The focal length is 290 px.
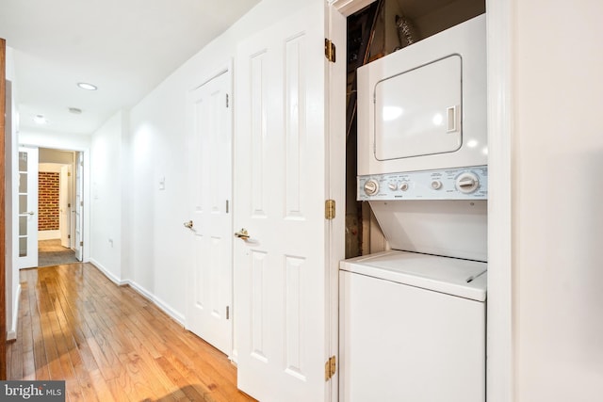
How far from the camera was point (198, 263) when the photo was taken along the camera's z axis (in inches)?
96.7

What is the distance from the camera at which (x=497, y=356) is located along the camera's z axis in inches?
33.9

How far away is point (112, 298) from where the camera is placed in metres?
3.43

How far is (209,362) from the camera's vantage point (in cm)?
208

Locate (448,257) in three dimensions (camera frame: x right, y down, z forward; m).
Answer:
(0.71, 0.27, 1.38)

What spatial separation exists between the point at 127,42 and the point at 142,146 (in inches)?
59.0

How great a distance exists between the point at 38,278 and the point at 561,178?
5.98 m

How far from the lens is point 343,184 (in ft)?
4.72

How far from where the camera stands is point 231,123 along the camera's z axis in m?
2.08

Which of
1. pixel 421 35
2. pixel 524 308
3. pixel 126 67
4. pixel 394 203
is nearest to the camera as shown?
pixel 524 308

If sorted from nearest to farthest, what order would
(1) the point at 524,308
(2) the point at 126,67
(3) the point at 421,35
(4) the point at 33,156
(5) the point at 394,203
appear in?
1. (1) the point at 524,308
2. (5) the point at 394,203
3. (3) the point at 421,35
4. (2) the point at 126,67
5. (4) the point at 33,156

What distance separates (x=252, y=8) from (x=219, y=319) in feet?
7.46

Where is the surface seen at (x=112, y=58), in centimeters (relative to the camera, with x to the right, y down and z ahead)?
(-170, -128, 256)

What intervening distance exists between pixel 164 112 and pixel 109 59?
63 cm

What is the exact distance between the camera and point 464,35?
1.08m

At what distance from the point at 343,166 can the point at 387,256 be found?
1.71ft

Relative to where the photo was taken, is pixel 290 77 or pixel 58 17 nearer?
pixel 290 77

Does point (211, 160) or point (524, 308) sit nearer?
point (524, 308)

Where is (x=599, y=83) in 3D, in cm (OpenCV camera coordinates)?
(79, -31, 75)

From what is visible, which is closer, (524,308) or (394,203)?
(524,308)

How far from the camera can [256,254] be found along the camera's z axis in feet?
5.43

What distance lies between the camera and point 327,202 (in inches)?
53.6

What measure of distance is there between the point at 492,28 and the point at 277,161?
1035 millimetres
